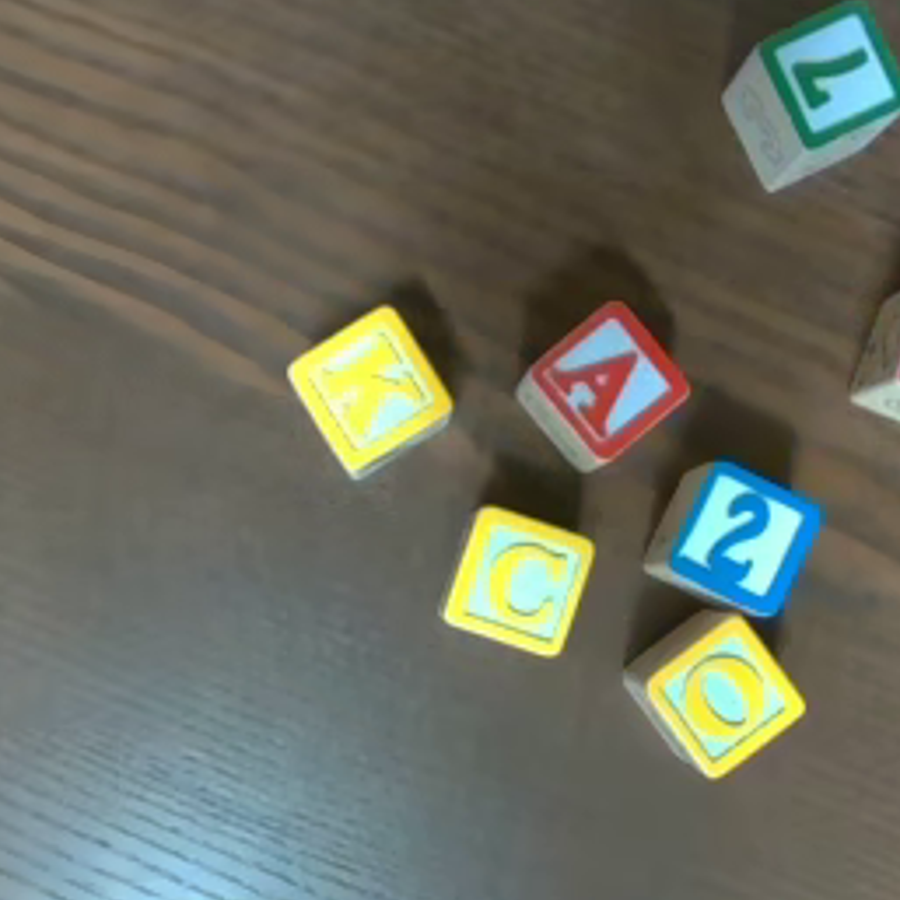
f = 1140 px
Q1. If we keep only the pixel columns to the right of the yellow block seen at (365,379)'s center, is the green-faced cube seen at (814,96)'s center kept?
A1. Yes

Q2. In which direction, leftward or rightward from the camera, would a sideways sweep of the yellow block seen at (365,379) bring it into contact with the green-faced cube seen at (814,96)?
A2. Rightward

